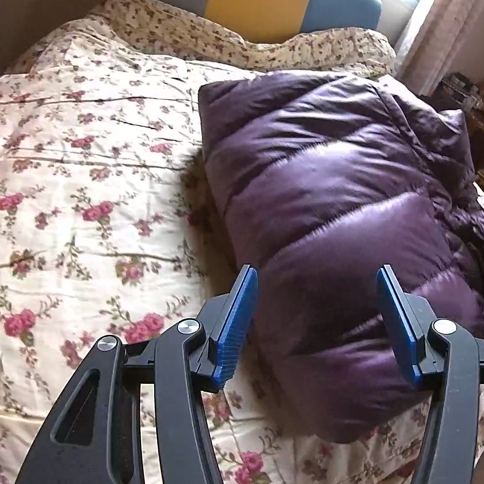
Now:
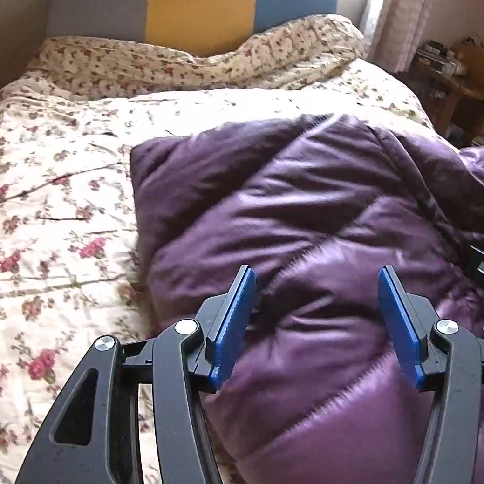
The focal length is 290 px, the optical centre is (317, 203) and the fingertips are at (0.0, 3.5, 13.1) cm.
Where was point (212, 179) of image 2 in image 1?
[262, 102]
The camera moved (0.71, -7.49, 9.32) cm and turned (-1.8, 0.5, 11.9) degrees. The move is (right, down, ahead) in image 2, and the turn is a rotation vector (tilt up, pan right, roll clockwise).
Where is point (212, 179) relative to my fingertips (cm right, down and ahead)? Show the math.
Same point in image 1: (262, 102)
Lens distortion: too large to triangulate
Depth by eye ~ 15.3 cm
Right of the camera ~ -5.9 cm
Down from the camera ~ -1.3 cm
From the fingertips = (right, down, depth) - fingertips = (-5.9, -1.3, 15.3) - (0.0, 3.5, 13.1) = (-5.9, -4.8, 2.2) cm
Between the fingers? no
